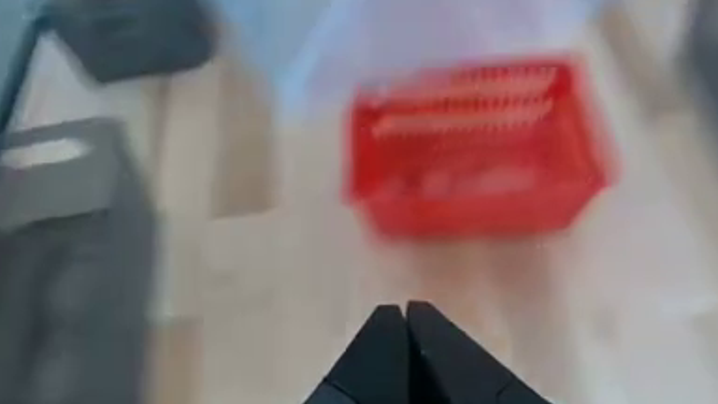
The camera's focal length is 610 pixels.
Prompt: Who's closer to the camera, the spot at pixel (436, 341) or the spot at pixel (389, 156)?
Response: The spot at pixel (436, 341).

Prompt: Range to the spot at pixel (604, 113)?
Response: 17.8in.

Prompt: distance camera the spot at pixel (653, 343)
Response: 13.5in.

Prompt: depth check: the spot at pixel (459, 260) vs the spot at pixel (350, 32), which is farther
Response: The spot at pixel (350, 32).

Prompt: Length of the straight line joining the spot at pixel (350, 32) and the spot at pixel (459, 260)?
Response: 10.0in.

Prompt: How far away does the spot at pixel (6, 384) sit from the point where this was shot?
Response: 14.6in.

